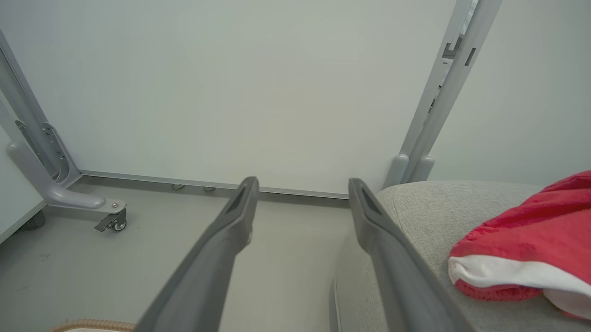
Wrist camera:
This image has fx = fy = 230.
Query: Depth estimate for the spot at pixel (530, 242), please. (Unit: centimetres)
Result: 15.0 cm.
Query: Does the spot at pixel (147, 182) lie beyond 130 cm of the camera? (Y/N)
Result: N.
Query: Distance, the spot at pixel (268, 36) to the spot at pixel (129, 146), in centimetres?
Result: 48.0 cm.
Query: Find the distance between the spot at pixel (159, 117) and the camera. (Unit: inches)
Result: 21.9 in.
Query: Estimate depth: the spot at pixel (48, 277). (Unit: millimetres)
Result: 484 mm.
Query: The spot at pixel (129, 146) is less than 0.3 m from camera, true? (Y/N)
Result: N.
